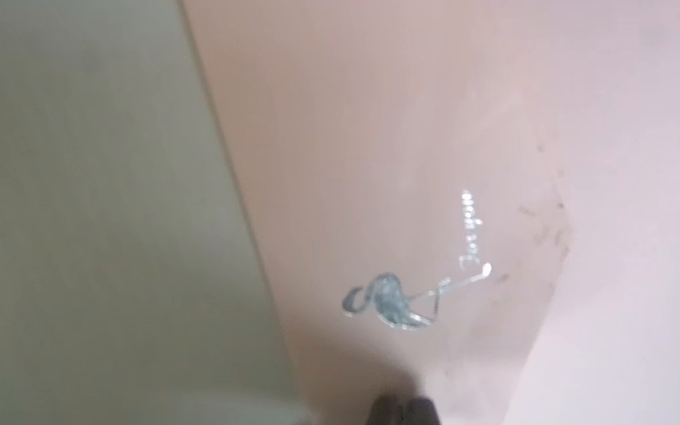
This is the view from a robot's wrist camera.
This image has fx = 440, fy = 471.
Give me the depth of the spot at (521, 96). Tell me briefly. Its depth is about 7.6 cm.
Let me know the depth of the spot at (463, 108). Tell me briefly. Its depth is about 7.5 cm.
Work out whether the spot at (255, 93) or the spot at (532, 217) is the more distant one. Tell me briefly. That would be the spot at (532, 217).
From this vantage point, how far off is the spot at (481, 95)? Tell me briefly. It's about 7.5 cm away.
